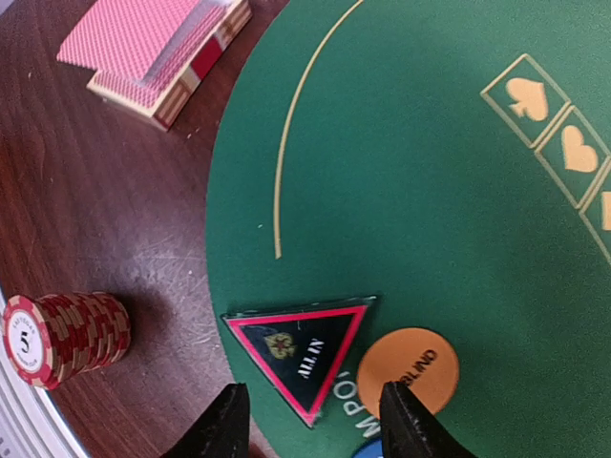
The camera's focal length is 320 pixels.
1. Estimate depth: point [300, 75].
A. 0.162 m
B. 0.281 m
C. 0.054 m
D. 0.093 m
A
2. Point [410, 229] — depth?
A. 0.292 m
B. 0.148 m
B
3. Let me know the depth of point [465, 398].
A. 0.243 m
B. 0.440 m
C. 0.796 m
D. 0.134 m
D
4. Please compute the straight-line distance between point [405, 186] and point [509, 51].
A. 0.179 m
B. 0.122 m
B
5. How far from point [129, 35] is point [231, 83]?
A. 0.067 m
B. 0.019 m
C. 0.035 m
A
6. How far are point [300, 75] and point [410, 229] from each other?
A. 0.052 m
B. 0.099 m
B
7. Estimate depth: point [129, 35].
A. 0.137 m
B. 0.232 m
A
